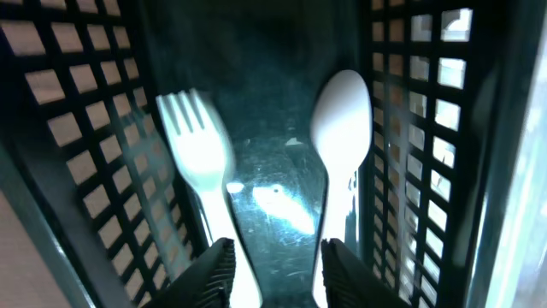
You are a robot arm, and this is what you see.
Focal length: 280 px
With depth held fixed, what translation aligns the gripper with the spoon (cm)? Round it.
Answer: right by 3 centimeters, then up by 3 centimeters
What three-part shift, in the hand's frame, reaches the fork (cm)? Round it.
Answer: left by 4 centimeters, then up by 2 centimeters, then forward by 5 centimeters
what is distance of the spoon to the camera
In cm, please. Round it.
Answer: 13 centimeters
